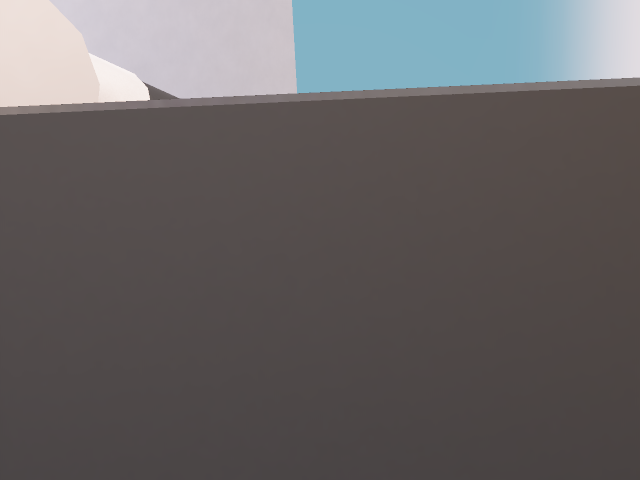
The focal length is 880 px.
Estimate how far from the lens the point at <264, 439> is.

28 centimeters.

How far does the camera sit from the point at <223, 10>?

554 centimeters.

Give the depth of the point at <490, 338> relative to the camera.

27 centimeters.

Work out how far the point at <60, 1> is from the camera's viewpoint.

455 centimeters.

